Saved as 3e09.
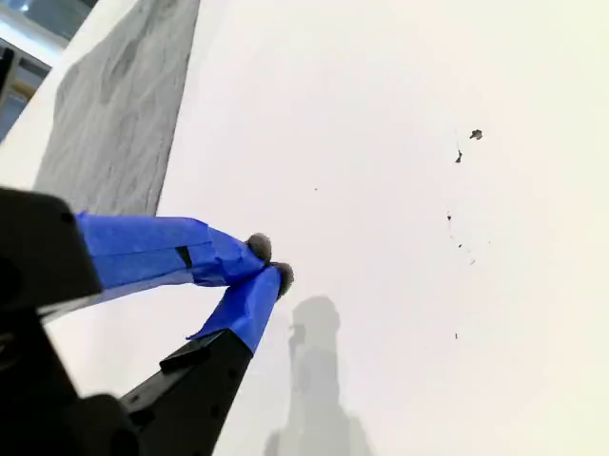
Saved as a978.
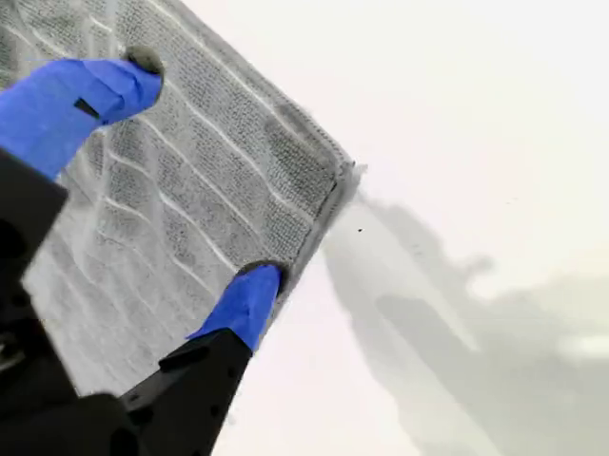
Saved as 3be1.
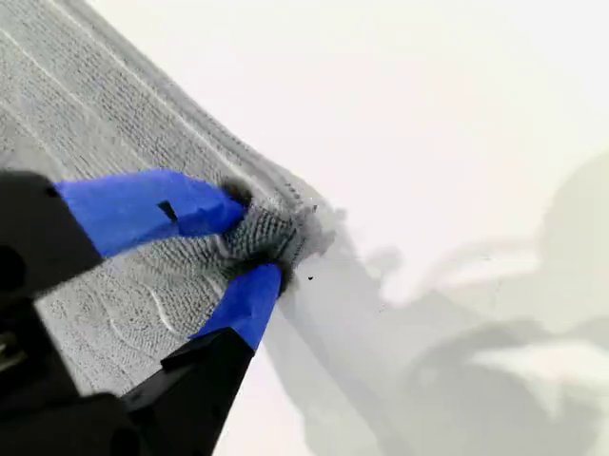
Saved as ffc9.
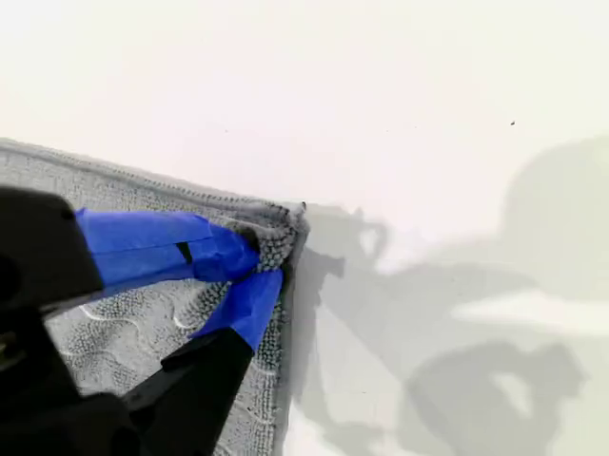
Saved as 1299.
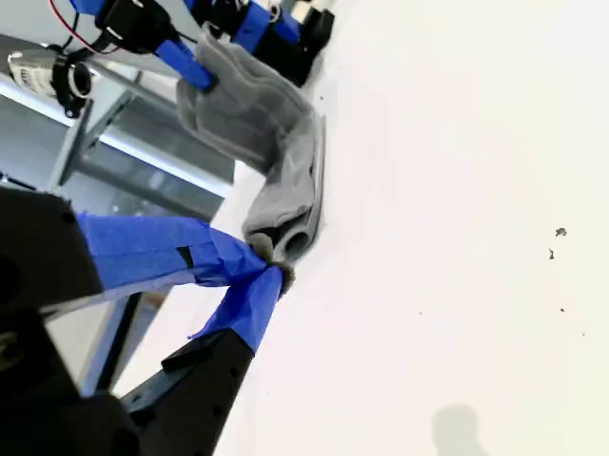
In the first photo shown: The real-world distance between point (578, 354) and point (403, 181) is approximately 0.074 meters.
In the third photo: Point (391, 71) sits 0.112 meters from the camera.
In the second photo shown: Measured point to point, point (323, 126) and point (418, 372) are 0.102 meters apart.
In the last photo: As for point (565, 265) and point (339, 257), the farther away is point (339, 257).
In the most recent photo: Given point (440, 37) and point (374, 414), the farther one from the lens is point (440, 37).
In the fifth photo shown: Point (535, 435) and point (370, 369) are 0.086 meters apart.
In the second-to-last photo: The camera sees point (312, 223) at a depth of 0.150 meters.
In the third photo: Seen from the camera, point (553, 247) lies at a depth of 0.112 meters.
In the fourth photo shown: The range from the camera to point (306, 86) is 0.145 meters.
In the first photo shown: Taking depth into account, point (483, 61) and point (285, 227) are 0.096 meters apart.
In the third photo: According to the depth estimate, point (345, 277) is 0.136 meters from the camera.
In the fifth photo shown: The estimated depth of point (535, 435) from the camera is 0.132 meters.
